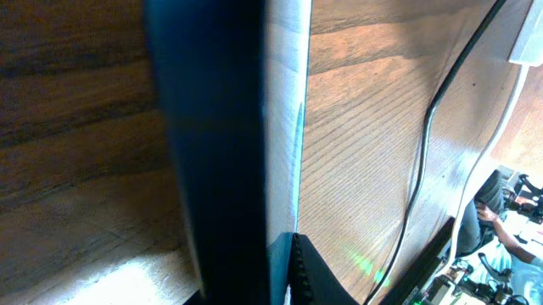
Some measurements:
camera depth of the spot at 159,230: 84 mm
camera depth of the spot at 154,230: 82 mm
closer one (the spot at 429,192, the spot at 206,213): the spot at 206,213
depth reading for the spot at 267,50: 69 mm
the spot at 427,80 camera distance: 173 mm
the spot at 182,280 observed depth: 100 mm
